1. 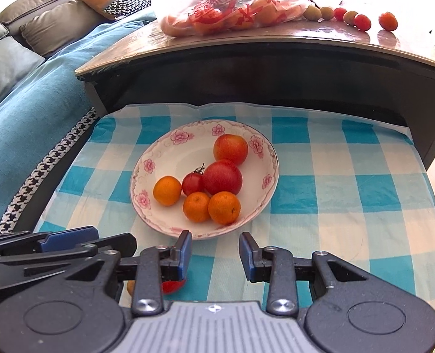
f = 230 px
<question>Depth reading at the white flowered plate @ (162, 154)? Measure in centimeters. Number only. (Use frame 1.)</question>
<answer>32.6</answer>
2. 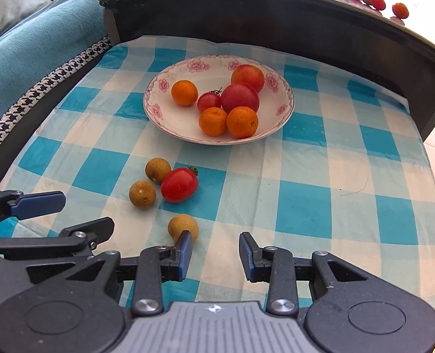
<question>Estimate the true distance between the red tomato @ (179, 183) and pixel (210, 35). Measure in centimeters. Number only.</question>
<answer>26.9</answer>
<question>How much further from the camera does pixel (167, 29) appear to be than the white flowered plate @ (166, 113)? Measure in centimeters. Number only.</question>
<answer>5.6</answer>
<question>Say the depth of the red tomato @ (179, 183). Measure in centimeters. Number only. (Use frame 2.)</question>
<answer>20.8</answer>
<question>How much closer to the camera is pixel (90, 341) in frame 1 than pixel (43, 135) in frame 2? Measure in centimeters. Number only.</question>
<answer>23.1</answer>
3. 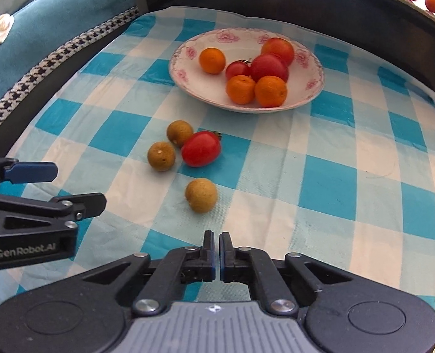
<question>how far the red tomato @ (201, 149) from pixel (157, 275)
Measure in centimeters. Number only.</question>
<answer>13.8</answer>
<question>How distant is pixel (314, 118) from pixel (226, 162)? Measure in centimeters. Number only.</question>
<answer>11.7</answer>
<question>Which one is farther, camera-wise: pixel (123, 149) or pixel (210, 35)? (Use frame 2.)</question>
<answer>pixel (210, 35)</answer>
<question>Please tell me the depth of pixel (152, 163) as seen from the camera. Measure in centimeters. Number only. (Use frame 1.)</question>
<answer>31.5</answer>
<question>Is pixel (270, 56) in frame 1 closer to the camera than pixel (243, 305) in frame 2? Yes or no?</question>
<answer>No</answer>
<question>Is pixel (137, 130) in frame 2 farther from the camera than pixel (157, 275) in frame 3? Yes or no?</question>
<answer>Yes</answer>
